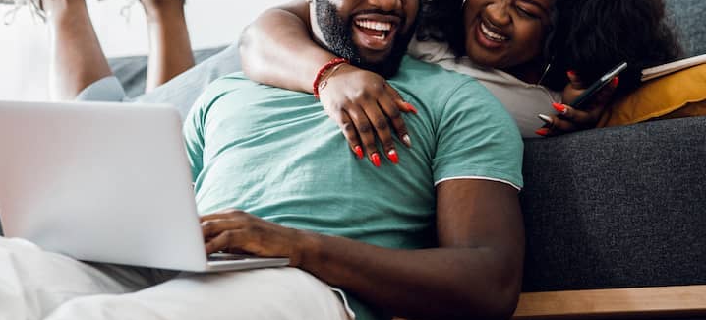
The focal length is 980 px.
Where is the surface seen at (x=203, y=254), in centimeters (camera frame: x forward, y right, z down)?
(110, -17, 11)

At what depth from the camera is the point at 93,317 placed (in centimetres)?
96

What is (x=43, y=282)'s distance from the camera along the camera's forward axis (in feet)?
3.69

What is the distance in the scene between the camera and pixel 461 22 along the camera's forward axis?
1831mm

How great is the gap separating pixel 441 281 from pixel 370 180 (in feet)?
0.75

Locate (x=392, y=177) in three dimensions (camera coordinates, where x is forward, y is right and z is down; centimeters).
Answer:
(149, 6, 3)

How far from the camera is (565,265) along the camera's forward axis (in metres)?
1.56

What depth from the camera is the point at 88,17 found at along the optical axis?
2575 millimetres

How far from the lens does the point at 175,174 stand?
3.60 feet

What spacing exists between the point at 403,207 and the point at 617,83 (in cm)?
44

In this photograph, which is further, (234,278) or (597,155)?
(597,155)

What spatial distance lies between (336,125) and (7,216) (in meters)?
0.53

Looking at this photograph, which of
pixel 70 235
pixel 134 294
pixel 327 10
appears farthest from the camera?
pixel 327 10

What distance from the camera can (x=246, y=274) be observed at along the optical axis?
3.87ft

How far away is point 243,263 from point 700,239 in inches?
28.0

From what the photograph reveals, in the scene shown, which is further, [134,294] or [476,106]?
[476,106]

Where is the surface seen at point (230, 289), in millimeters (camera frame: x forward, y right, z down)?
(1130, -142, 150)

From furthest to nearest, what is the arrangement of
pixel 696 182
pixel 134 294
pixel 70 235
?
1. pixel 696 182
2. pixel 70 235
3. pixel 134 294

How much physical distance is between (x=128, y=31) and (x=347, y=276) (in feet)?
6.41

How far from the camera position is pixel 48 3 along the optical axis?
2590mm

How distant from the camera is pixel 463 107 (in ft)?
5.11

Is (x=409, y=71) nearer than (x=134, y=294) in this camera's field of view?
No

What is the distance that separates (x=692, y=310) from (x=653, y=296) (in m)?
0.06
